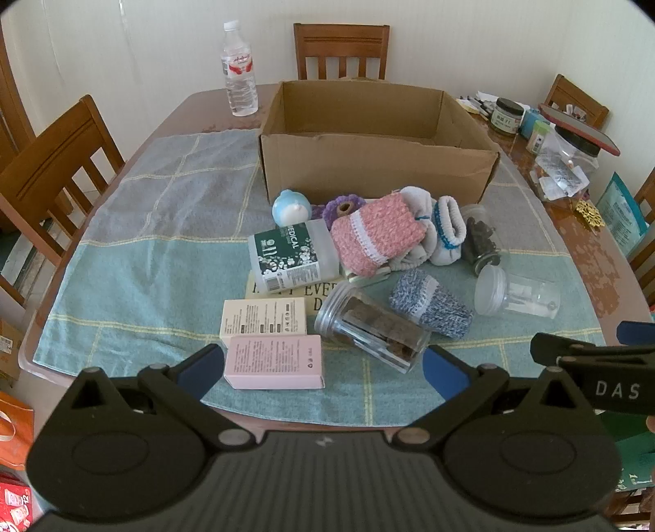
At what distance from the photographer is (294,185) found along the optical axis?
1.188 feet

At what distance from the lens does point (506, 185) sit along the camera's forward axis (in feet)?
1.44

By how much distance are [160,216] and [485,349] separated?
0.44m

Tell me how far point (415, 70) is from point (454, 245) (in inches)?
47.39

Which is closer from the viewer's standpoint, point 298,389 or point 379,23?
point 298,389

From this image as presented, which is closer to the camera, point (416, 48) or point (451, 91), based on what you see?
point (416, 48)

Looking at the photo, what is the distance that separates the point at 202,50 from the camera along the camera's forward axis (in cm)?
98.4

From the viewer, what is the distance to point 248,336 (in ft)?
0.83

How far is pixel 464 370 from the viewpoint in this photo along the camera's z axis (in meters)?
0.10

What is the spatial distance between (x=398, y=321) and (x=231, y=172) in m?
0.34

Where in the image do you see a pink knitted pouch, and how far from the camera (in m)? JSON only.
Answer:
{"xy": [373, 234], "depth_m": 0.279}

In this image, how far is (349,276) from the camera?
1.003ft

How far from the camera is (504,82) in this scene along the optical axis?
1058 mm

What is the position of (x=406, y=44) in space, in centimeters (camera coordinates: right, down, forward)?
(35.1, -97.9, 99.1)

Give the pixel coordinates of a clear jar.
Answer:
(516,296)

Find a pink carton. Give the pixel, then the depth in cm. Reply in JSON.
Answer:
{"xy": [276, 361], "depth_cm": 23.5}

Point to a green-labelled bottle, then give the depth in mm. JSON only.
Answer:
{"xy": [291, 255], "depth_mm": 288}

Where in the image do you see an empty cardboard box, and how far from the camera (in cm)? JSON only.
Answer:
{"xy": [367, 164], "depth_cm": 33.1}

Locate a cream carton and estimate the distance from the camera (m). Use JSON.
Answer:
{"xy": [263, 321], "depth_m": 0.265}

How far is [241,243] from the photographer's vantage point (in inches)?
13.82

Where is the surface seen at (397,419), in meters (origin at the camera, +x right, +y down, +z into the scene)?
(0.062, 0.123, 0.233)

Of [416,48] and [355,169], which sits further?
[416,48]

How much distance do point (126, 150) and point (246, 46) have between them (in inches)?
52.25
